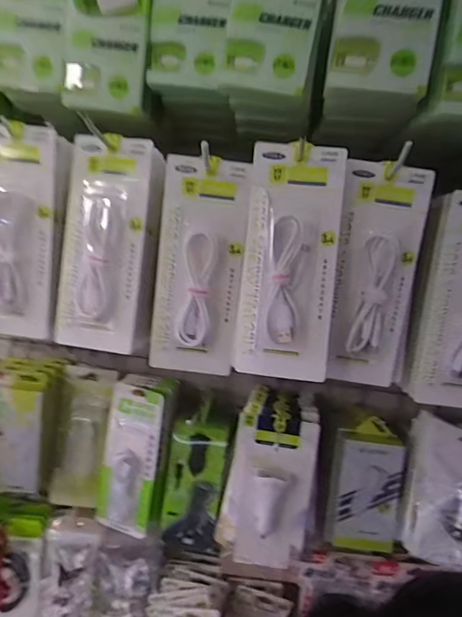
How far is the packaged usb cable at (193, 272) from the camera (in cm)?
42.4
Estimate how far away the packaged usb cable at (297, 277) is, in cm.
39.0
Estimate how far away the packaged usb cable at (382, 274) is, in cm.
41.9
